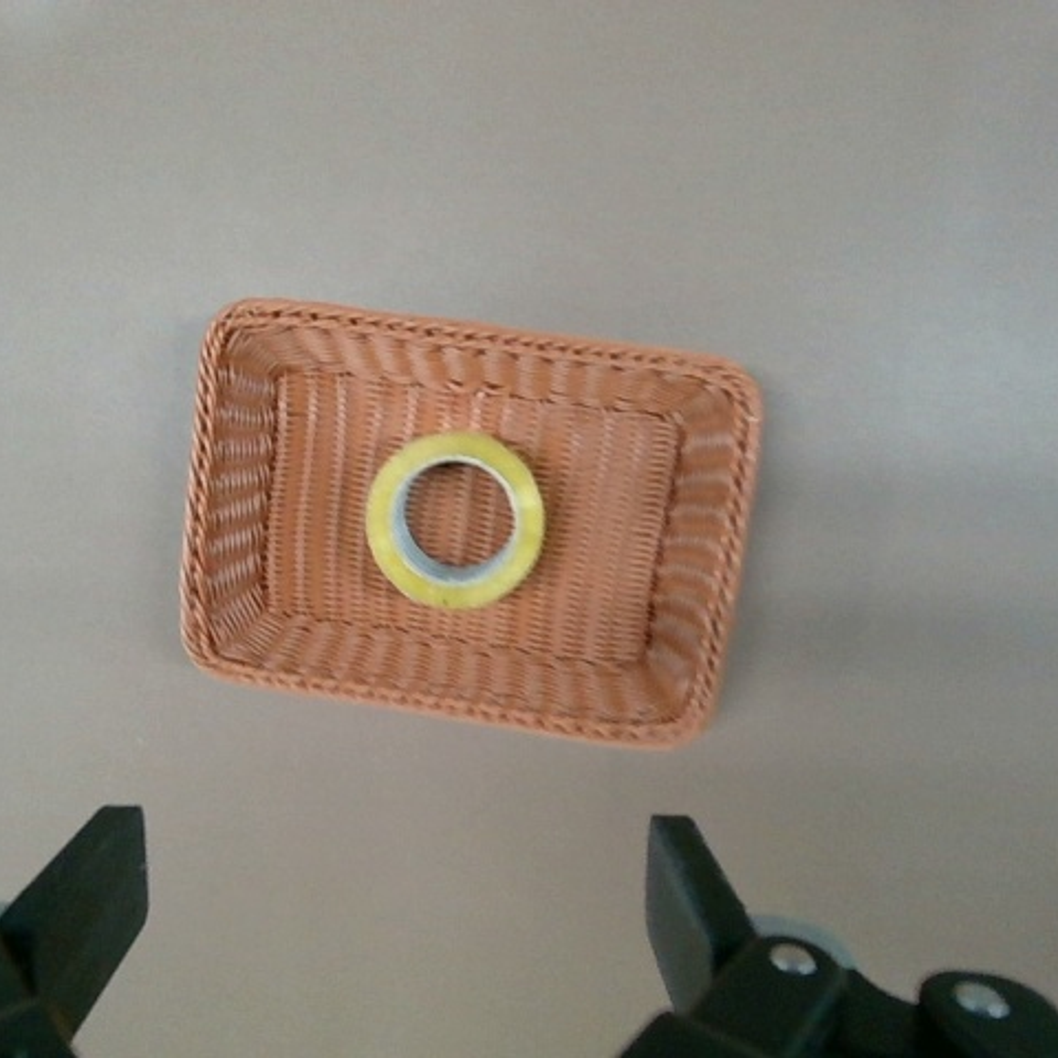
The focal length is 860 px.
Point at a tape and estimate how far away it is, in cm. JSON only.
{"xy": [424, 578], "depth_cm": 54.6}
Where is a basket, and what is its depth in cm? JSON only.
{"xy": [638, 439], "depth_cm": 56.9}
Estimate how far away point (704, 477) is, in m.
0.540
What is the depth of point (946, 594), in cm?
57.2
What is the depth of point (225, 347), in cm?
53.3
